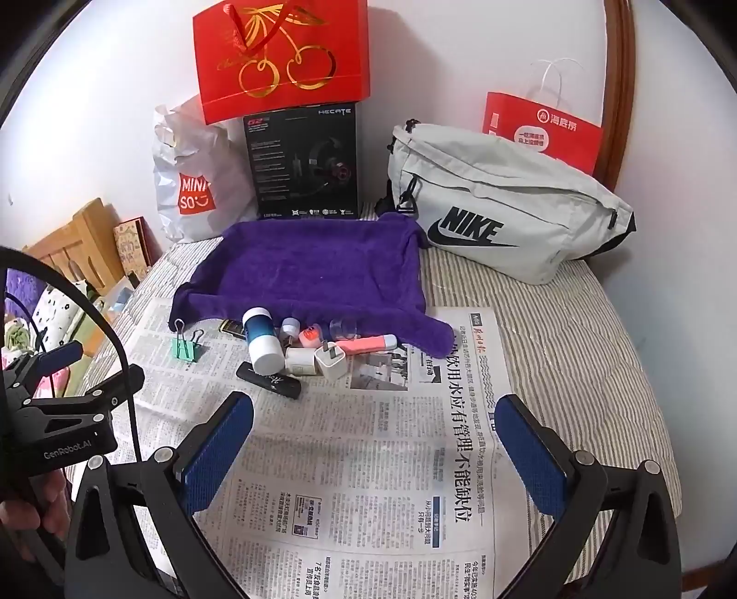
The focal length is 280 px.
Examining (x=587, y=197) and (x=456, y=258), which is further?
(x=456, y=258)

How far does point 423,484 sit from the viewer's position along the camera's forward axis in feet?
0.71

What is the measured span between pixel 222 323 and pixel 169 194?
1.130 feet

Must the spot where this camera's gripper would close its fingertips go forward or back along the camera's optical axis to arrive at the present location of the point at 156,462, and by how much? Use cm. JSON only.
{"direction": "back", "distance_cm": 7.4}

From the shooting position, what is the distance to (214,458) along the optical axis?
0.07 metres

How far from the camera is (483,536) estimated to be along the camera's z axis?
0.18 meters

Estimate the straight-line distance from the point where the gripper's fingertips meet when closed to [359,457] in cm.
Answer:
13.8

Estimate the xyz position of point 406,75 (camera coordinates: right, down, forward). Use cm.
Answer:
(6.1, -46.1, 40.5)

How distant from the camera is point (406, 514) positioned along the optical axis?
19.9cm

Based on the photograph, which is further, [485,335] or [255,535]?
[485,335]

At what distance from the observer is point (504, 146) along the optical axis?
1.164 ft

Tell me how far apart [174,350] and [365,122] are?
0.53 metres

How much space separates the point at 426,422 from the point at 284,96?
1.702 feet

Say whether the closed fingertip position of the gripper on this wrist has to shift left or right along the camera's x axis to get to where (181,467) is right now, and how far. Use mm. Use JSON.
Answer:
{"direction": "left", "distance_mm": 54}

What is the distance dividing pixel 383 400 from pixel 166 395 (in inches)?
10.36

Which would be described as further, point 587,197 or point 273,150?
point 273,150

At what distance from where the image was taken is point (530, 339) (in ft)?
1.08

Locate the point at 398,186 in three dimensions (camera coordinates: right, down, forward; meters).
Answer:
(0.039, -0.208, 0.434)

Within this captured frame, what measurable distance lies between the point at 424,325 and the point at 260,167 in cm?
42.8

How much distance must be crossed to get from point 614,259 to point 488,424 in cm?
53.6

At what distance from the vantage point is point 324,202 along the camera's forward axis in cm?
51.6

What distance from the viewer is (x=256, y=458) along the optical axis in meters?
0.23

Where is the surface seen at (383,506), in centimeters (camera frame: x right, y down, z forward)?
(0.8, 16.7, 20.4)

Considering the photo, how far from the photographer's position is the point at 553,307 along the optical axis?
37.1cm

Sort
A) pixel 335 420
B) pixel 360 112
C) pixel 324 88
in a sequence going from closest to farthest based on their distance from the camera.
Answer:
pixel 335 420
pixel 324 88
pixel 360 112

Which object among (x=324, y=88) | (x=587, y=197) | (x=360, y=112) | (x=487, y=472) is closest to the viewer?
(x=487, y=472)

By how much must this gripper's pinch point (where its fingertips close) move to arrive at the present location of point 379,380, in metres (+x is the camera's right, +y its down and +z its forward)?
(0.004, 0.036, 0.167)
